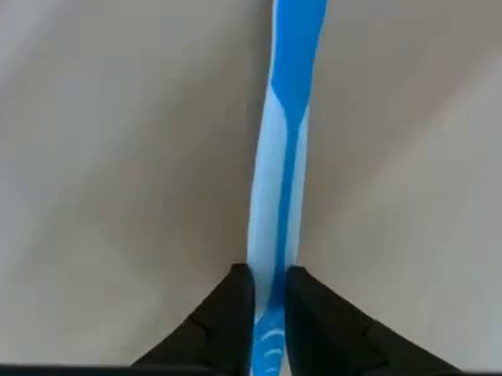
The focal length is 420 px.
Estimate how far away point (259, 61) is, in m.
0.096
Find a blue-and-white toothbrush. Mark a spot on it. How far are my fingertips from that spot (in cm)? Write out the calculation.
Where the fingertips would meet: at (265, 284), depth: about 11.0 cm
Blue-and-white toothbrush: at (292, 40), depth: about 9.0 cm
Ahead = object depth - fingertip depth = 9.0 - 11.0 = -2.0 cm
Right of the fingertips: about 0.4 cm
Down from the fingertips: about -5.6 cm
Distance = sqrt(ahead^2 + right^2 + down^2) = sqrt((-2.0)^2 + 0.4^2 + (-5.6)^2) = 6.0 cm
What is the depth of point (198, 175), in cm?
10.3
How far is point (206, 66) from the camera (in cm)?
9.6
